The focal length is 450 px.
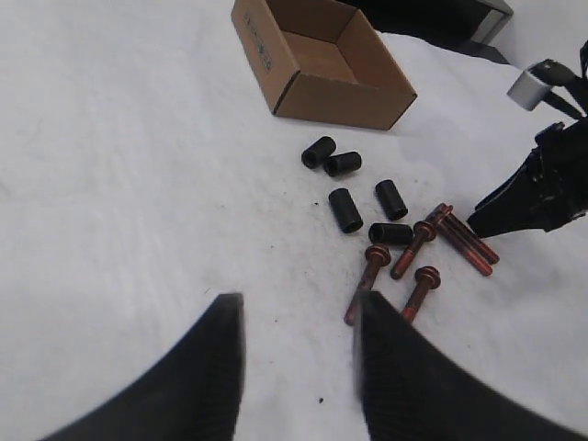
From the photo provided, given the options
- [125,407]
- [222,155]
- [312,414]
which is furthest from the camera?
[222,155]

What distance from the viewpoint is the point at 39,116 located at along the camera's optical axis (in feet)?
0.95

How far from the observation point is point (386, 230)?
0.36 m

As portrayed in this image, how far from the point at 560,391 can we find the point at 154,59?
421 millimetres

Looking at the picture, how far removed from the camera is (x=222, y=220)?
307 millimetres

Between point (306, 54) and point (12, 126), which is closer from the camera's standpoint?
point (12, 126)

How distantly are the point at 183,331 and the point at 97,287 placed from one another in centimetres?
5.0

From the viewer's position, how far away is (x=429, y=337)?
1.079ft

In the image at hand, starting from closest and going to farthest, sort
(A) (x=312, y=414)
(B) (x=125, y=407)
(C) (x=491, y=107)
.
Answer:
(B) (x=125, y=407) → (A) (x=312, y=414) → (C) (x=491, y=107)

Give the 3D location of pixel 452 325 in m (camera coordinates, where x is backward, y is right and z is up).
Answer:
(-0.348, 0.120, -0.095)

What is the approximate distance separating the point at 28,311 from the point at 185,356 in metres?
0.17

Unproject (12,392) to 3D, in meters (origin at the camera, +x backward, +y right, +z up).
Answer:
(-0.195, -0.120, -0.082)

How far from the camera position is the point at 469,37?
85.2 cm

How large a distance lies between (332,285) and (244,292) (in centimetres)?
6.8

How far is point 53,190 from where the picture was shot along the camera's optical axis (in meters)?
0.26

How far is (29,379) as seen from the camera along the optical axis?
0.20 m

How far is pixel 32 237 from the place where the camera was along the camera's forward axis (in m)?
0.24

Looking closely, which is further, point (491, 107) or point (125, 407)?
point (491, 107)

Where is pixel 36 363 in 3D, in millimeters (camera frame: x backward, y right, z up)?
(-206, -116, -73)

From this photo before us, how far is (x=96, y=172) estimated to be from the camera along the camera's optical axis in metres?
0.28

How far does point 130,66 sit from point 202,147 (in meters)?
0.09
